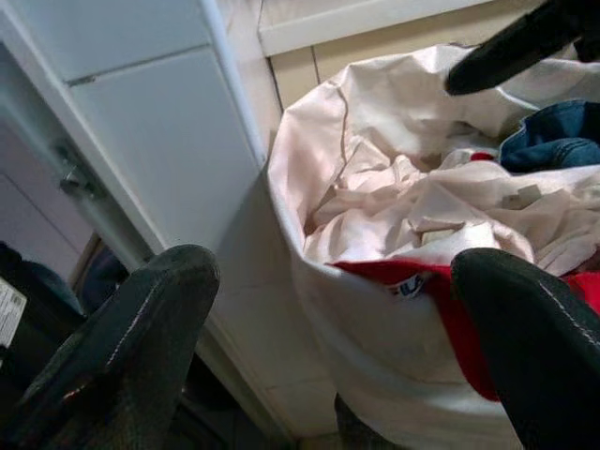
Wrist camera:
viewer distance to the surface at (x=331, y=232) - 35.0 cm
direct distance the surface at (x=551, y=151)–the surface at (x=331, y=232) - 21.5 cm
the surface at (x=92, y=220) range from camera - 36.3 cm
more distant of the surface at (x=460, y=23) / the surface at (x=82, y=112) - the surface at (x=460, y=23)
estimated depth of the surface at (x=152, y=319) - 6.7 cm
excess range of the surface at (x=442, y=24) relative to the surface at (x=551, y=151) - 15.7 cm
the surface at (x=460, y=23) ↔ the surface at (x=82, y=112) distance - 47.5 cm
